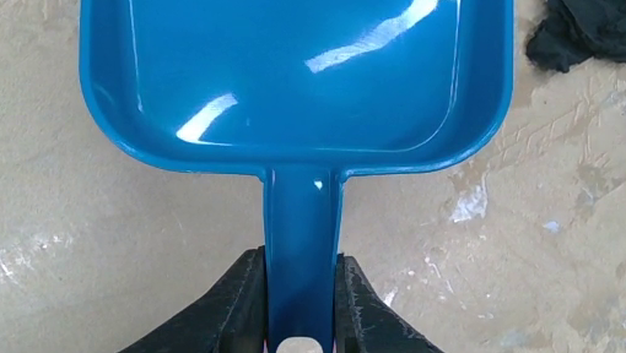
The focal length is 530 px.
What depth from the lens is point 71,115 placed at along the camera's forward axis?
21.6cm

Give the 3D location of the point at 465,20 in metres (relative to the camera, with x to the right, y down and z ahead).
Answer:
(0.046, -0.047, 0.157)

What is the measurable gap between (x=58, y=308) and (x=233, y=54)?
0.130 meters

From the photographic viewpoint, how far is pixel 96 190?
0.216m

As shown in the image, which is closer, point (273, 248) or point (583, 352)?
point (273, 248)

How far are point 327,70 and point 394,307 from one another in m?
0.132

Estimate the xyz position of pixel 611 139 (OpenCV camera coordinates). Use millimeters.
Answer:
(162, -20, 278)

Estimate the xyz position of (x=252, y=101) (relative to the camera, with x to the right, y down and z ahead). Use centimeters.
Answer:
(-1.7, -2.2, 15.2)

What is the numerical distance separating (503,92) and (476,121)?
1.1cm

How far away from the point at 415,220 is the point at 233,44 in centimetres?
13.3

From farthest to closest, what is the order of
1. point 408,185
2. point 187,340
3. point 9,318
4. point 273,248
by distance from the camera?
point 408,185 → point 9,318 → point 273,248 → point 187,340

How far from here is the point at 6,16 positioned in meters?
0.214

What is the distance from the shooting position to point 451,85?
6.12 inches

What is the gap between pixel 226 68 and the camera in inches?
5.97

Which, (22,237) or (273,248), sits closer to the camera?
(273,248)

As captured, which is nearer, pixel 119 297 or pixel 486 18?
pixel 486 18

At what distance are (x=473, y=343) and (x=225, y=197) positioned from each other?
13.6cm

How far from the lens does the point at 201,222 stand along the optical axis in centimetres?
22.5

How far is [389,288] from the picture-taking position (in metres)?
0.242

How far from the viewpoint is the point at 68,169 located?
0.214 metres

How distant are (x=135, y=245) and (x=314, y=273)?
11.0 cm

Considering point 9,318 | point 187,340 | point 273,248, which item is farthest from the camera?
point 9,318

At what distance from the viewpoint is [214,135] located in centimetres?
15.1
